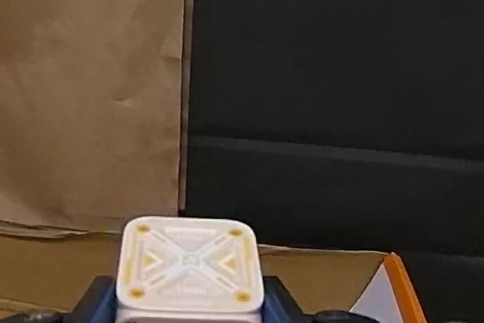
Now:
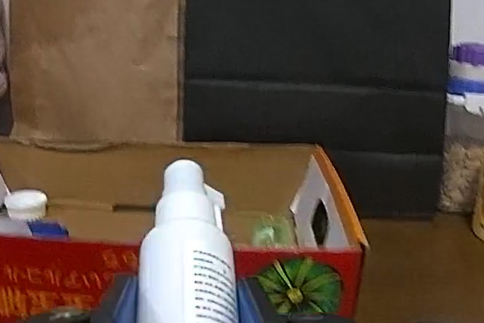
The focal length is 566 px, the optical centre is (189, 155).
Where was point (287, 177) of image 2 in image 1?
[339, 288]
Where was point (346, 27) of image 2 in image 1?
[452, 65]
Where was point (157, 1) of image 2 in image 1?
[152, 3]
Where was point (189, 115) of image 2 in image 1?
[195, 188]
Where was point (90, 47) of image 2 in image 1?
[52, 69]
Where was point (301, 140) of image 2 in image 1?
[364, 241]
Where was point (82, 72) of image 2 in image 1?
[41, 106]
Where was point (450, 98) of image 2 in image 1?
out of view
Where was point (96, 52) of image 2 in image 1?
[61, 78]
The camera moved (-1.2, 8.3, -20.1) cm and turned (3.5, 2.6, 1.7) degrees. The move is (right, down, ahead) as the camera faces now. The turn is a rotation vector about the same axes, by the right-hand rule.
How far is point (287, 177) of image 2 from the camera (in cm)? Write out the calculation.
In image 1: (339, 288)
Lens distortion: too large to triangulate
Estimated depth: about 53.1 cm
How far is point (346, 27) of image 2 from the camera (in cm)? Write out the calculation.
In image 1: (452, 65)
Lens distortion: too large to triangulate
Estimated depth: about 50.8 cm
